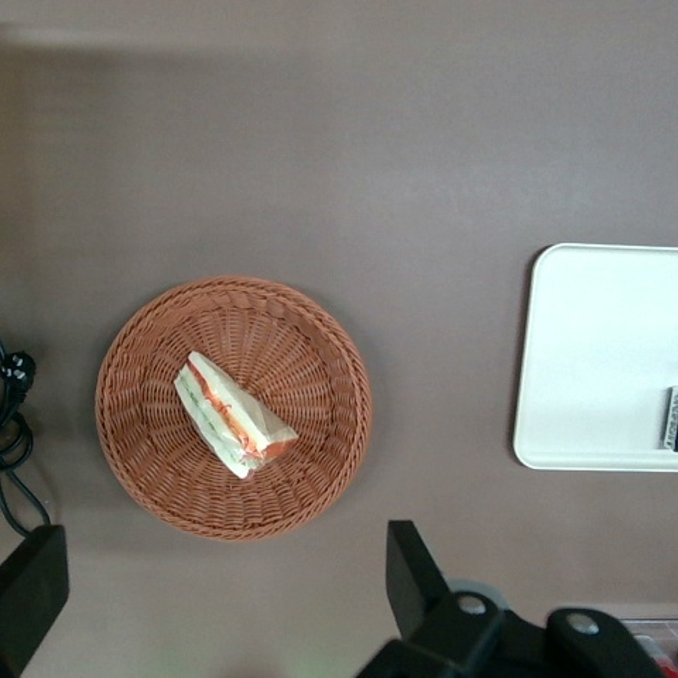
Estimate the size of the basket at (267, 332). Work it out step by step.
Real size ≈ 28.9 cm
Edges: (96, 408), (370, 408)
Apparent size = 370 − 96 = 274 px
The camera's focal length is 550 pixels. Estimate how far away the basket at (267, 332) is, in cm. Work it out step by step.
Distance = focal length × real size / apparent size = 550 × 28.9 / 274 = 58.0 cm
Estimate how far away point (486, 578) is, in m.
0.684
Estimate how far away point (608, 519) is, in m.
0.671
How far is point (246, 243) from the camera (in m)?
0.605
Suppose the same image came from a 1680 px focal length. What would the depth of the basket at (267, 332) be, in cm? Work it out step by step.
Distance = focal length × real size / apparent size = 1680 × 28.9 / 274 = 177.2 cm
